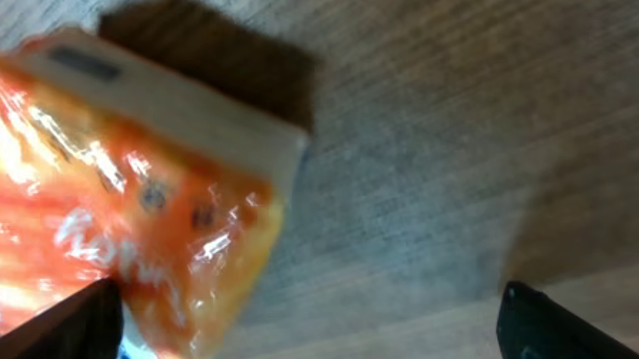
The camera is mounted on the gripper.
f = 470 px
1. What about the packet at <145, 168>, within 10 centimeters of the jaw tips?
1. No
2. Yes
2
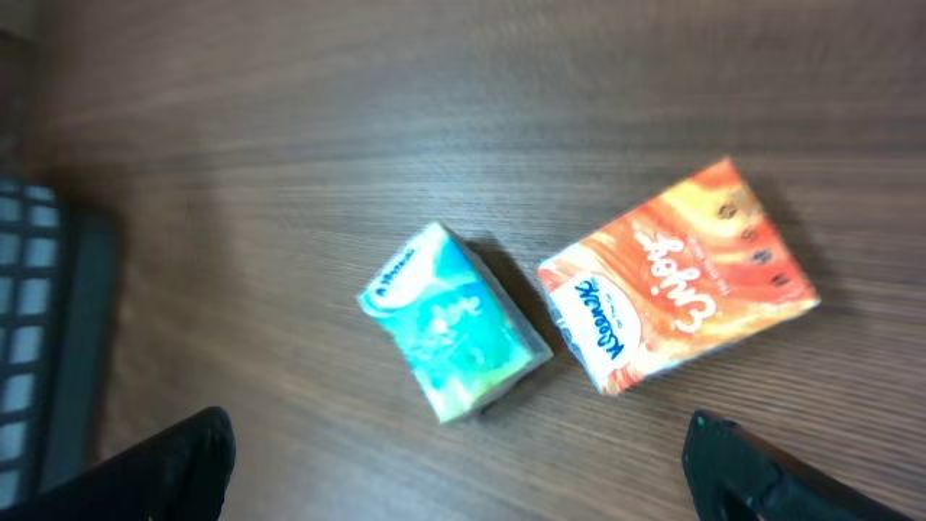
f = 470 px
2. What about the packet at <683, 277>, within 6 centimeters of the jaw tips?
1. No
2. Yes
1
